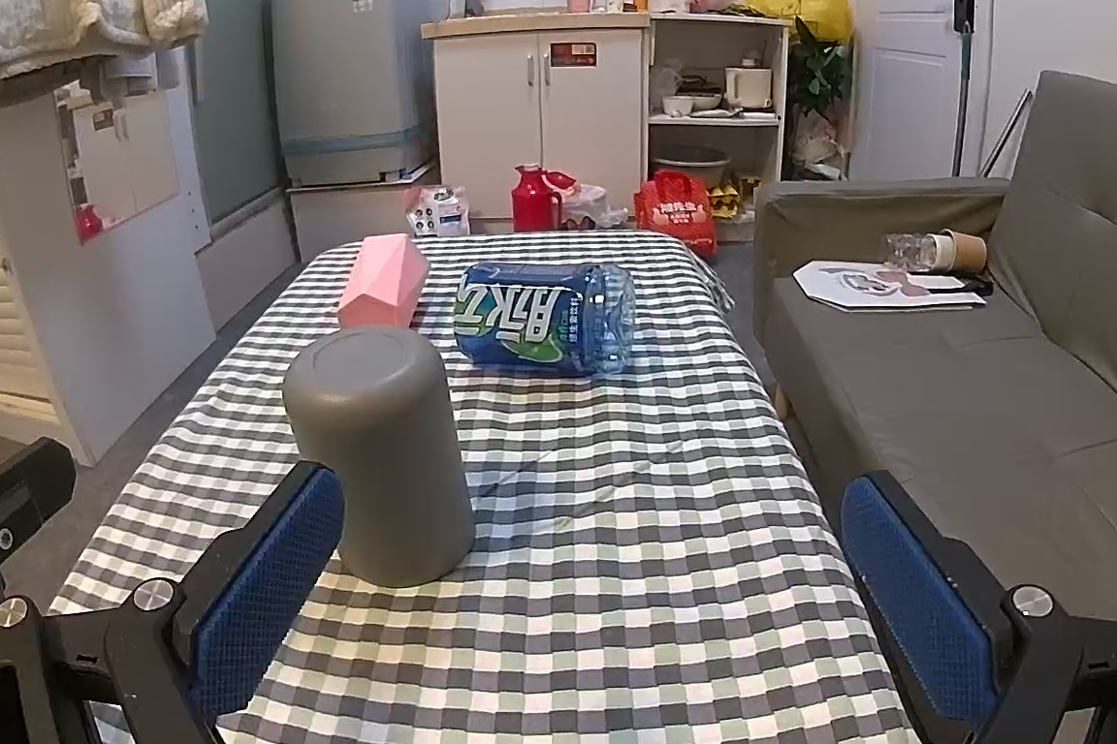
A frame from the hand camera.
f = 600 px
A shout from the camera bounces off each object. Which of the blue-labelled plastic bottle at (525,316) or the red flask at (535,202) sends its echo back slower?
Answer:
The red flask
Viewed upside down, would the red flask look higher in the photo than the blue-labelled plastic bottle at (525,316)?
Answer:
No
